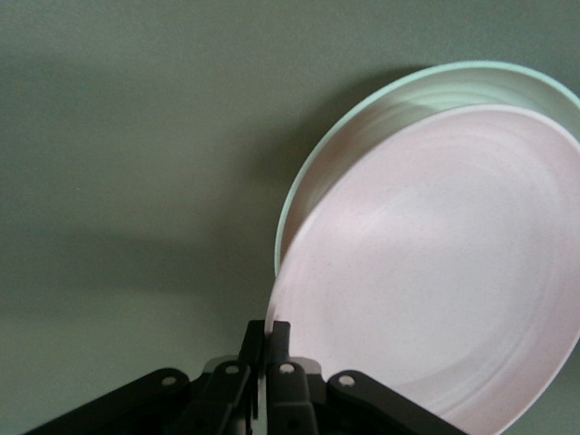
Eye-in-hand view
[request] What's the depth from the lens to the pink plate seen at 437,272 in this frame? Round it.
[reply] 0.19m
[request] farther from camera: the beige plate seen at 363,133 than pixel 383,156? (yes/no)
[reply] yes
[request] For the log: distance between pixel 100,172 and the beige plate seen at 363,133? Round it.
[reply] 0.14m
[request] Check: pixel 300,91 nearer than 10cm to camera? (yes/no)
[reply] no
